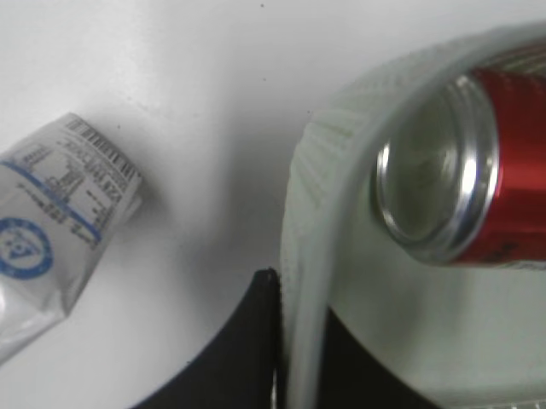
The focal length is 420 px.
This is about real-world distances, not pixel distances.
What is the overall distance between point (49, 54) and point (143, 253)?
9.2cm

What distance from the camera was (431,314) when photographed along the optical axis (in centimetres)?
19.5

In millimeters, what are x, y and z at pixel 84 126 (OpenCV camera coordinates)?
(-77, -27, 171)

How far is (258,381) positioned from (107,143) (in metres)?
0.14

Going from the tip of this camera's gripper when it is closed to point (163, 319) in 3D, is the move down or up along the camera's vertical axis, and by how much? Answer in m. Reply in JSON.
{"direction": "down", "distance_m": 0.029}

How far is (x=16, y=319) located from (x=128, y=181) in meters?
0.09

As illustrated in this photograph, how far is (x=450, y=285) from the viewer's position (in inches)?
7.55

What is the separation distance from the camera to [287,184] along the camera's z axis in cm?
19.5

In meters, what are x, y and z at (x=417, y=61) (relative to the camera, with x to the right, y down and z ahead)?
(0.061, -0.056, 0.180)

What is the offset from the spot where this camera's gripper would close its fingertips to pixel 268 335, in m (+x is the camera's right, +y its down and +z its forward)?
(-0.004, -0.003, -0.033)

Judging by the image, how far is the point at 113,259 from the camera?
19.3cm

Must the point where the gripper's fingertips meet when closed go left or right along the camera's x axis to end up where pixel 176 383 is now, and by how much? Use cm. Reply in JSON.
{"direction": "left", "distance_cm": 1.8}

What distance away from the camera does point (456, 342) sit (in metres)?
0.20

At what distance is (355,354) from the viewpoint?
0.08 meters

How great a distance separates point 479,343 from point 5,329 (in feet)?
0.66

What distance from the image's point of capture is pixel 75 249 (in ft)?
0.34

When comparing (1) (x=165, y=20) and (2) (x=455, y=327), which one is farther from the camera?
(2) (x=455, y=327)

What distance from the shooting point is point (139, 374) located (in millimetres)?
211

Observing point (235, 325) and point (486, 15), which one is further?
point (486, 15)

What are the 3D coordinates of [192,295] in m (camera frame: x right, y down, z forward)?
(-0.040, 0.050, 0.203)

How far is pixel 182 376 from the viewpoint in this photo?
0.07 m

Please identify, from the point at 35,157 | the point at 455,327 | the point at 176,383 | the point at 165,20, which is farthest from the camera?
the point at 455,327

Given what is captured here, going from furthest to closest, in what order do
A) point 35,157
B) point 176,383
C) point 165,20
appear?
point 165,20, point 35,157, point 176,383

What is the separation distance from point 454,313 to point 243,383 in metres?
0.16

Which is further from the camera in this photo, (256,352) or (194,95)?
(194,95)

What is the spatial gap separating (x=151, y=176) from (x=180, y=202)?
0.02 metres

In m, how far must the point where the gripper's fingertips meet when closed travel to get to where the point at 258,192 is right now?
0.08
